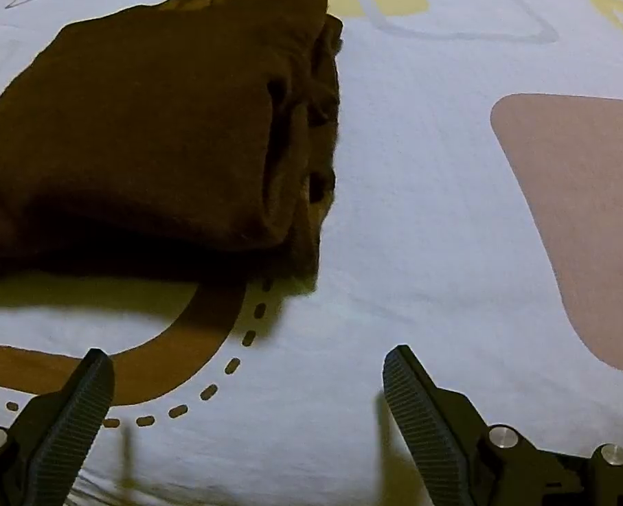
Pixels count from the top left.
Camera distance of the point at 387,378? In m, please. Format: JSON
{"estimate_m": 0.116}

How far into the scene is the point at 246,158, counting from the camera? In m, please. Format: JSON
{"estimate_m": 0.133}

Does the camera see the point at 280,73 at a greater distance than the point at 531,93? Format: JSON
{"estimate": false}

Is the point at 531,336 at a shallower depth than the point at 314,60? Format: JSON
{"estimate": true}

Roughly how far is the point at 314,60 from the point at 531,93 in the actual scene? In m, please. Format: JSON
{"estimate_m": 0.132}

